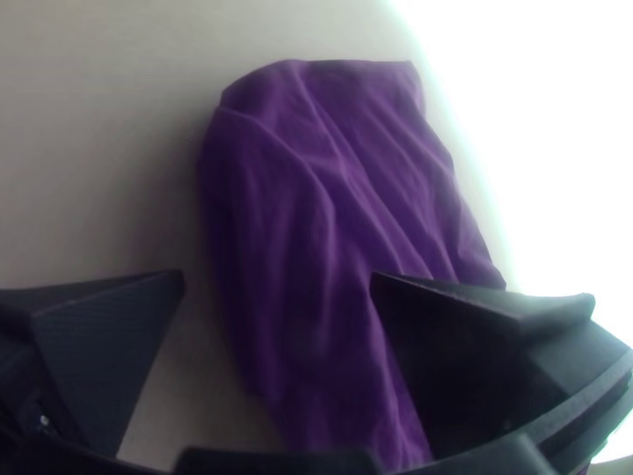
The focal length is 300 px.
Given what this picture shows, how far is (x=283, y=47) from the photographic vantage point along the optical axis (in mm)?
234

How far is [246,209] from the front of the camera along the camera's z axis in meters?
0.11

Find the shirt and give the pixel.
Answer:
[332, 202]

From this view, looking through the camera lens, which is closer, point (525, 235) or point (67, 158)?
point (67, 158)

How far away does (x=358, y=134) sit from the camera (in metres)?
0.16

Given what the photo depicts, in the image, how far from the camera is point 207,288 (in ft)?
0.49

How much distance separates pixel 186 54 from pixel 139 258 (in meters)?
0.15

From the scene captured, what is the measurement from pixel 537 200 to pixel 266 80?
0.62m

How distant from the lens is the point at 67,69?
115 millimetres

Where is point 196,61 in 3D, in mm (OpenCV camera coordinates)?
(-83, -124, 175)

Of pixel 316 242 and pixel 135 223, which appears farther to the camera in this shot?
pixel 135 223

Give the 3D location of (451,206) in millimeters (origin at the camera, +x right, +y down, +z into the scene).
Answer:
(88, -18, 181)

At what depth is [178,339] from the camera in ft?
0.44

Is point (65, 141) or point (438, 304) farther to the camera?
point (65, 141)

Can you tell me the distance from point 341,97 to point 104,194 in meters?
0.14

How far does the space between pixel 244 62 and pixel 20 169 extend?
0.18m

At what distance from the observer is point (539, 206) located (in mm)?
502

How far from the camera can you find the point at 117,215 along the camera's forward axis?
0.13 m
